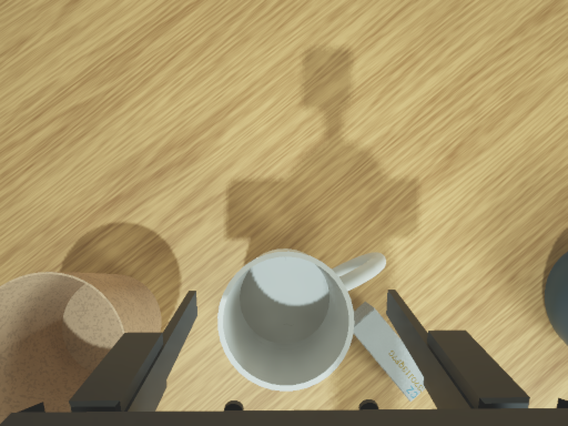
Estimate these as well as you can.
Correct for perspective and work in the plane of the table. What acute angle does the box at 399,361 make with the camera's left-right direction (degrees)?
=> 50°
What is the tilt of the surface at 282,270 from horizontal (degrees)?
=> 0°
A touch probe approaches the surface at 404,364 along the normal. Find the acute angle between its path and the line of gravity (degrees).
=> 0°
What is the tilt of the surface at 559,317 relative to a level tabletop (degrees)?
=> 81°
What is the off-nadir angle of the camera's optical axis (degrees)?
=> 5°
